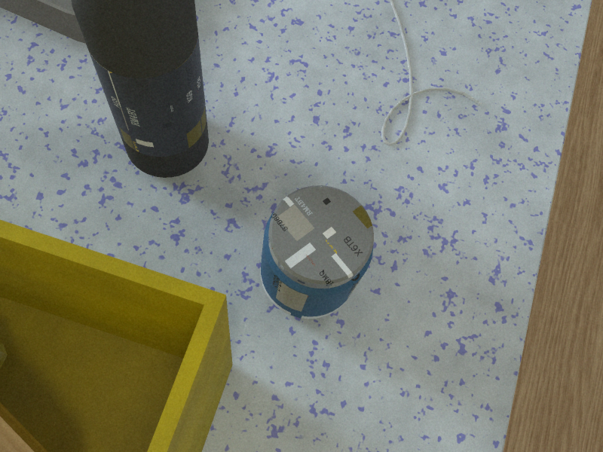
In the real scene, the spot at (168, 169) and the jar at (315, 251) are separated by 178 millimeters, point to point.
The jar at (315, 251) has a depth from the camera of 414 millimeters.
From the camera, the spot at (168, 169) is more distant than the spot at (171, 78) by 113 millimeters.
